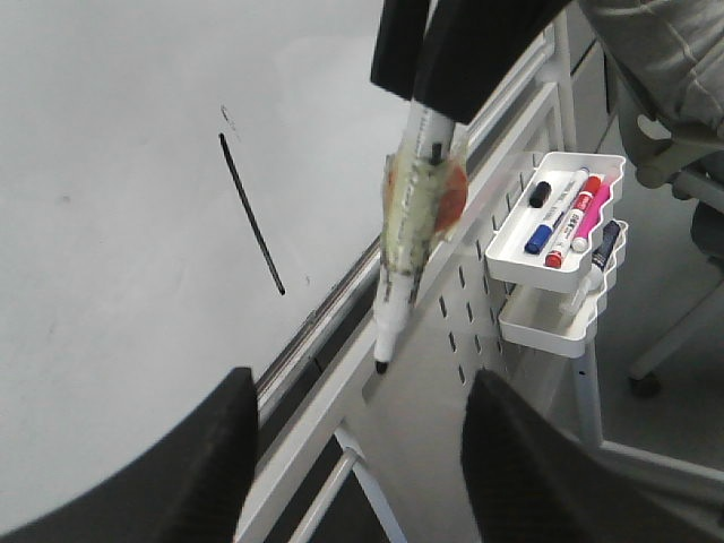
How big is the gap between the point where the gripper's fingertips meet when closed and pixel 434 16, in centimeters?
10.8

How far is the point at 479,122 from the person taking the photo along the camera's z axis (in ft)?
1.561

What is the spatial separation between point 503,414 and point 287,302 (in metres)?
0.216

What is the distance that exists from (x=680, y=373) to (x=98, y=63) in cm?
120.1

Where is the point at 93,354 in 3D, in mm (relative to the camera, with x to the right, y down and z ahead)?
(-101, 39, 210)

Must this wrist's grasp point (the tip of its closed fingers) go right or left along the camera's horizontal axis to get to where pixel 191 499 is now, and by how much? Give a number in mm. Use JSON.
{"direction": "left", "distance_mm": 21}

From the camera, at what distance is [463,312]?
0.497 meters

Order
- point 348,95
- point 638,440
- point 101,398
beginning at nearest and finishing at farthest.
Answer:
point 101,398
point 348,95
point 638,440

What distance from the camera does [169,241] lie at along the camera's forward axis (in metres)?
0.232

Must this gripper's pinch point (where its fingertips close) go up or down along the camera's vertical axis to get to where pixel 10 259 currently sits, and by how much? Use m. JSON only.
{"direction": "up", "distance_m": 0.030}

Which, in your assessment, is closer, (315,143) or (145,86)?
(145,86)

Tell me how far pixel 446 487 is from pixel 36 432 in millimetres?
388

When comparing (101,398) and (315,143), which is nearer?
(101,398)

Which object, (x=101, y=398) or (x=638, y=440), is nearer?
(x=101, y=398)

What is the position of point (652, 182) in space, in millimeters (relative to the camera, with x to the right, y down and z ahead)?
(409, -94, 795)

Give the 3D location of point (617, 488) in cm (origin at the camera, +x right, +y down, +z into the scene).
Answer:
(3.3, 3.1, 7.2)

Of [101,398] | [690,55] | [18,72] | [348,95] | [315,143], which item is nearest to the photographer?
[18,72]

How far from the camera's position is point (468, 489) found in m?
0.108

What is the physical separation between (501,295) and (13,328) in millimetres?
464

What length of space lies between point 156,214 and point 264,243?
63 mm

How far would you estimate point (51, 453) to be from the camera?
0.201m

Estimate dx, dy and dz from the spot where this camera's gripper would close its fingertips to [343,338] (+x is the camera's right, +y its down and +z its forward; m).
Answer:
(-0.012, 0.023, 0.231)

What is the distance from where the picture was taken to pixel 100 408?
0.215 metres

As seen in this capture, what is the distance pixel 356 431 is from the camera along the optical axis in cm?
36.3

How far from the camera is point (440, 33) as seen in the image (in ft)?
0.501

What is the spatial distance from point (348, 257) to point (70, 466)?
0.594 feet

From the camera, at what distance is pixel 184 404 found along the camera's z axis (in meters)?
0.248
